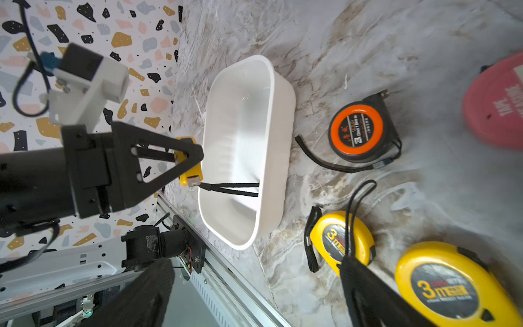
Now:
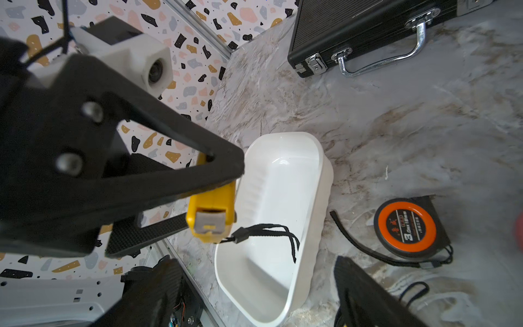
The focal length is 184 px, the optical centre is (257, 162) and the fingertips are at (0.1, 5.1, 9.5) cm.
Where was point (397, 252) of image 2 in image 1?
[350, 158]
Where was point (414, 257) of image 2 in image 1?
[365, 159]
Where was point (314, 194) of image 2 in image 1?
[269, 122]
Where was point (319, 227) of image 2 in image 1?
[284, 155]
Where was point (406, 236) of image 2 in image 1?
[356, 139]
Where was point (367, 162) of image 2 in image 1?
[328, 74]
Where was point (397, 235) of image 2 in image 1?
[348, 141]
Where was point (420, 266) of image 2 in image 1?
[373, 167]
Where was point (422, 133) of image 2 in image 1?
[382, 23]
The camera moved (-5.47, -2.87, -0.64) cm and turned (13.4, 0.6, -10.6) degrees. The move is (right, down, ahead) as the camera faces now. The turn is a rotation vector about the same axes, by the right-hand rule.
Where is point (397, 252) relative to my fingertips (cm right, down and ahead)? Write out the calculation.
Same point in image 1: (350, 158)
Lens distortion: small
With the camera's turn undone = (350, 158) rotated by (-13.4, -0.6, 10.6) degrees = (346, 219)
Shift in x = 346 - 397 = -51 px
Pixels from centre = 346 - 257 = 89 px
Depth = (focal length · move right - pixels from centre · move ahead) / shift = (184 · (-5.47) - 89 · (-0.64)) / (-51) = (-1006.48 - (-56.96)) / (-51) = -949.52 / (-51) = 18.6 cm
Right of the camera ≈ 14.2 cm
Down from the camera ≈ 8.6 cm
From the fingertips = (right, down, depth) - fingertips = (14.2, 8.6, 18.6) - (0.1, 5.1, 9.5) = (14.1, 3.5, 9.1) cm
Between the fingers? no
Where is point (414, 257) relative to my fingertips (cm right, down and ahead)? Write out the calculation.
Same point in image 1: (365, 159)
Lens distortion: small
With the camera's turn undone = (365, 159) rotated by (-13.4, -0.6, 10.6) degrees = (361, 223)
Shift in x = 361 - 414 = -53 px
Pixels from centre = 361 - 257 = 104 px
Depth = (focal length · move right - pixels from centre · move ahead) / shift = (184 · (-5.47) - 104 · (-0.64)) / (-53) = (-1006.48 - (-66.56)) / (-53) = -939.92 / (-53) = 17.7 cm
Right of the camera ≈ 15.1 cm
Down from the camera ≈ 8.7 cm
From the fingertips = (right, down, depth) - fingertips = (15.1, 8.7, 17.7) - (0.1, 5.1, 9.5) = (15.0, 3.6, 8.2) cm
Between the fingers? no
